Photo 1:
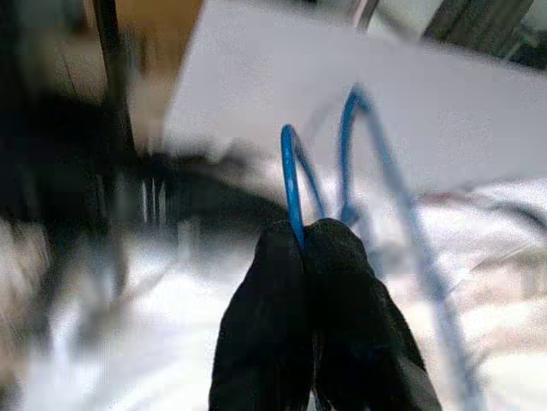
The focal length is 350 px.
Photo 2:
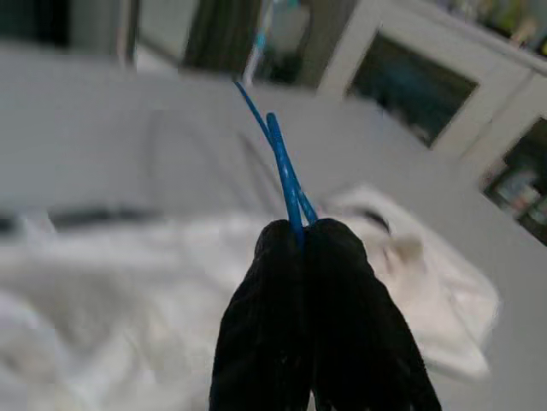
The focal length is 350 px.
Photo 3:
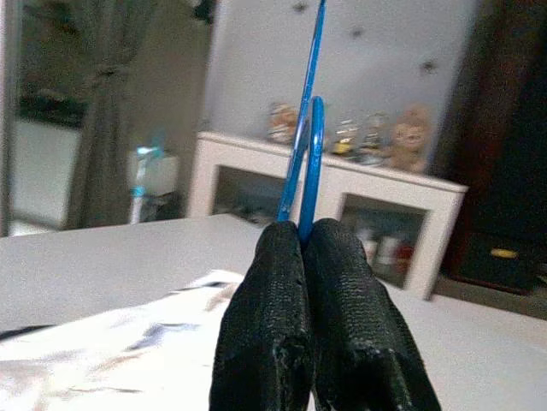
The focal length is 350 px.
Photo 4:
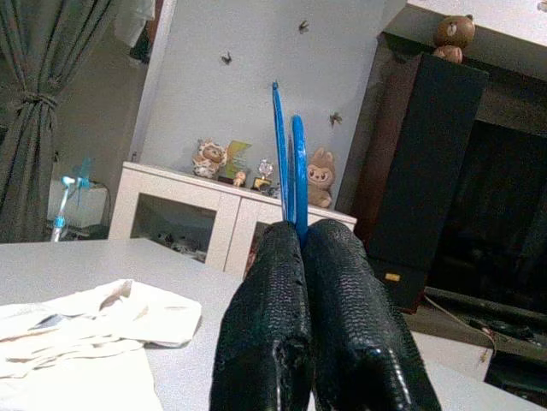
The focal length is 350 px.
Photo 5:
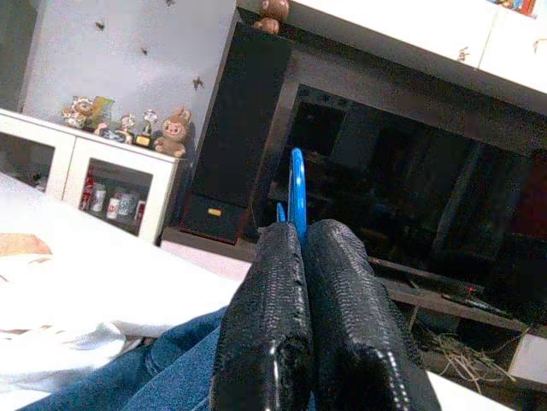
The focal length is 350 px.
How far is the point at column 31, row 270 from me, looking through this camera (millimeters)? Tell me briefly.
The depth is 316 millimeters.
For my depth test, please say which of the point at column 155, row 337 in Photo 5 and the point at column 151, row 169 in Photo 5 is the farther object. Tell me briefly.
The point at column 151, row 169 in Photo 5, it's more distant.
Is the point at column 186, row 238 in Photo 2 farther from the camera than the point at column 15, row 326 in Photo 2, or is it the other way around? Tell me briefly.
The point at column 186, row 238 in Photo 2, it's more distant.
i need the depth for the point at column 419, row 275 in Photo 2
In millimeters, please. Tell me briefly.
Its depth is about 272 millimeters.
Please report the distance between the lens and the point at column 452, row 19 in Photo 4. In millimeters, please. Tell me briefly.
1118 millimeters.
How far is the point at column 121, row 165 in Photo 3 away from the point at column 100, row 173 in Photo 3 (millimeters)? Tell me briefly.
Looks like 77 millimeters.
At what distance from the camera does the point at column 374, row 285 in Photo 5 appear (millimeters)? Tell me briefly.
Maybe 65 millimeters.
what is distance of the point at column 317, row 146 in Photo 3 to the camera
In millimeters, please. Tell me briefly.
Roughly 102 millimeters from the viewpoint.
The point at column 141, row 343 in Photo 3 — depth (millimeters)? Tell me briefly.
Roughly 338 millimeters from the viewpoint.
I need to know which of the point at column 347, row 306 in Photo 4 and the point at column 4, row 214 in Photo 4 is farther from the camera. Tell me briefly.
The point at column 4, row 214 in Photo 4, it's more distant.
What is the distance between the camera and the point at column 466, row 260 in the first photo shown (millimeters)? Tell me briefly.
Its depth is about 231 millimeters.
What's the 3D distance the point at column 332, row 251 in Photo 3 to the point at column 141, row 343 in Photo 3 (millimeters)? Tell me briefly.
About 321 millimeters apart.
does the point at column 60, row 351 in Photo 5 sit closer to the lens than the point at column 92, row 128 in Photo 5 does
yes
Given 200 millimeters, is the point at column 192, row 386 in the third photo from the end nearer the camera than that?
no
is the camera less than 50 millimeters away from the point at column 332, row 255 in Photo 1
no
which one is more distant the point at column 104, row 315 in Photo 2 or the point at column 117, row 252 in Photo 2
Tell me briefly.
The point at column 117, row 252 in Photo 2 lies farther out.
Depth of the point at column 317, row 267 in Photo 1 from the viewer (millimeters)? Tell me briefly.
Around 74 millimeters.
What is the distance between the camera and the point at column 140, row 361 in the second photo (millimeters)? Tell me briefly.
About 170 millimeters.
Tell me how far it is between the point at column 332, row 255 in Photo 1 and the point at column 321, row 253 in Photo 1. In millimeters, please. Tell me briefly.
Close to 3 millimeters.
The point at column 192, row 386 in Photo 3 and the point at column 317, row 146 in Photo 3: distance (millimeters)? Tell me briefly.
Around 282 millimeters, point to point.
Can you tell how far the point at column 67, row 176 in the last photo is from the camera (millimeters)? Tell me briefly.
The depth is 1212 millimeters.
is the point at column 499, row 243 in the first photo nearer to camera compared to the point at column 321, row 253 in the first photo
no
